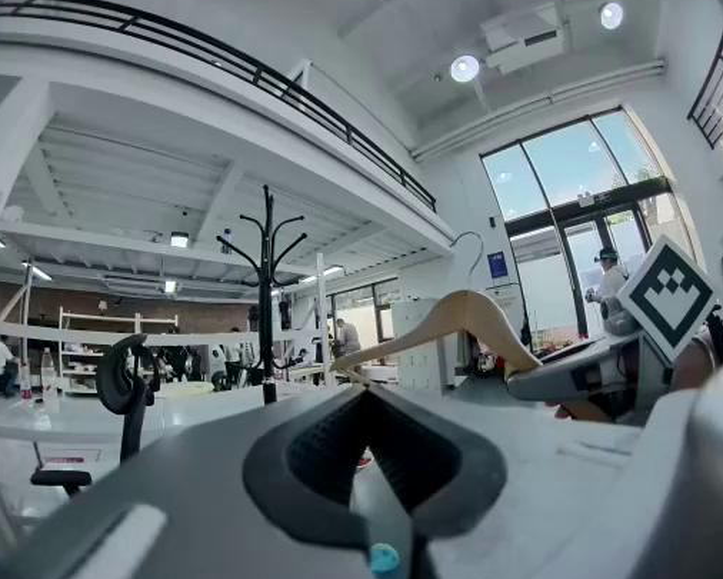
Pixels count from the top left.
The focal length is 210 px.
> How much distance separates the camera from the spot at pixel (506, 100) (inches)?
Approximately 114.6 inches.
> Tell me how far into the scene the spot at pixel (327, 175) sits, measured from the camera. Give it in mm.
About 1641 millimetres from the camera.
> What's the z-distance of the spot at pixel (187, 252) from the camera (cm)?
Maybe 88.9 centimetres.
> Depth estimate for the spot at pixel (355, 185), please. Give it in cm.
Somewhere near 189.8 centimetres.
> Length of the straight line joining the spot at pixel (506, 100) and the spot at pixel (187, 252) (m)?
Roughly 5.600 metres in a straight line.
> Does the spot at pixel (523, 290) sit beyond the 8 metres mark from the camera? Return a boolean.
False
